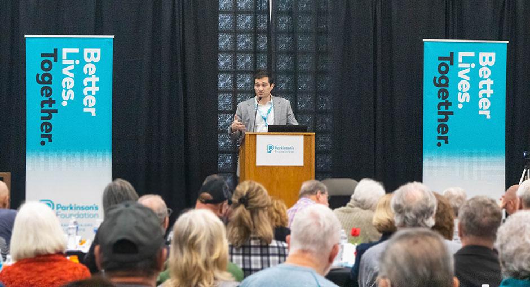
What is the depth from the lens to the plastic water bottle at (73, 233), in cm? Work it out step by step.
Edge pixels: (72, 217), (74, 250)
Physical size across the view: about 24.9 cm
Size in pixels = sqrt((74 - 72)^2 + (250 - 217)^2) = 33 px
Focal length: about 1430 px
Depth = focal length * physical size / size in pixels = 1430 * 24.9 / 33 = 1079.0 cm
